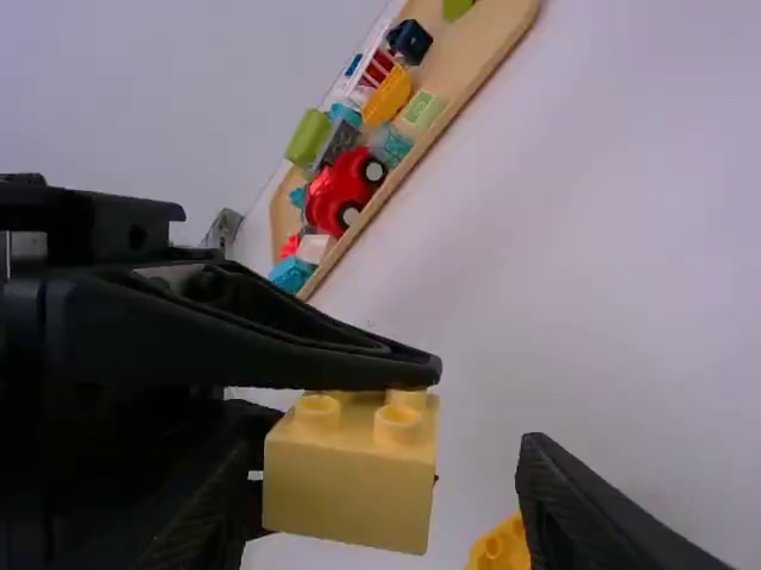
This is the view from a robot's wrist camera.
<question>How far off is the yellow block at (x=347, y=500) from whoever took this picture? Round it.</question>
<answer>~3 inches</answer>
